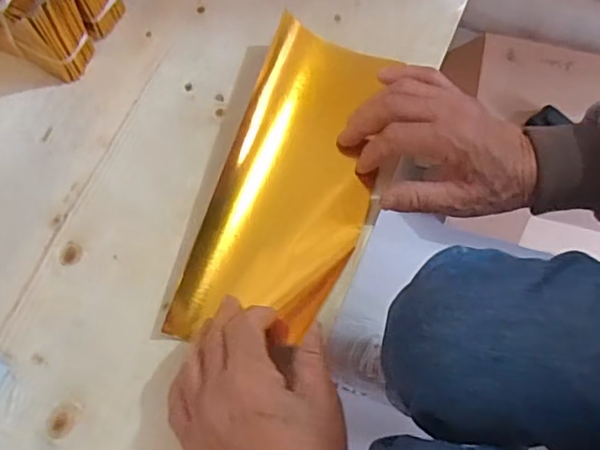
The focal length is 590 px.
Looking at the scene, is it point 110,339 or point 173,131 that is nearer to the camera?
point 110,339

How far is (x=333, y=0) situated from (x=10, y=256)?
0.317 meters

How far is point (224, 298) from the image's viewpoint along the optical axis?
0.377 metres

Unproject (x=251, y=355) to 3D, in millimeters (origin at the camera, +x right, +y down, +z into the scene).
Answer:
(-26, 69, 311)

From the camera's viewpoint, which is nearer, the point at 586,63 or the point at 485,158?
the point at 485,158

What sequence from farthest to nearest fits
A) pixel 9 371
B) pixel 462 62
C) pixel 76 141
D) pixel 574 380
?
pixel 462 62, pixel 76 141, pixel 9 371, pixel 574 380

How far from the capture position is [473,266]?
1.204ft

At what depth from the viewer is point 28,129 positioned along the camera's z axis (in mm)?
441

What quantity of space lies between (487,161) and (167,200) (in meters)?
0.216

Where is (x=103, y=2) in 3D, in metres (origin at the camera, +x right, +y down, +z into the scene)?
(-0.148, -0.168, 0.440)

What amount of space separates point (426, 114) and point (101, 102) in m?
0.241

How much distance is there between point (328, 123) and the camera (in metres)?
0.435

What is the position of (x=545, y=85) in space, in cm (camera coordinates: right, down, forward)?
(35.0, -19.9, 83.5)

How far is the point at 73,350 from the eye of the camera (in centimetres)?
37.5

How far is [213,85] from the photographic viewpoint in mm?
449

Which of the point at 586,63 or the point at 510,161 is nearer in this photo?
the point at 510,161

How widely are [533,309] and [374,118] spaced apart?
161 millimetres

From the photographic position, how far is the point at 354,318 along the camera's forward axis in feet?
2.504

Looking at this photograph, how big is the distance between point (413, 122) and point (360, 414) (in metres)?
0.453

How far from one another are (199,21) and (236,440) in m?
0.332

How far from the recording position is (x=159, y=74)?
0.456 metres

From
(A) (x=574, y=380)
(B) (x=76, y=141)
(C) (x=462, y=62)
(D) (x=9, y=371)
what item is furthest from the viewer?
(C) (x=462, y=62)

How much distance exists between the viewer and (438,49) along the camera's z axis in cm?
46.7
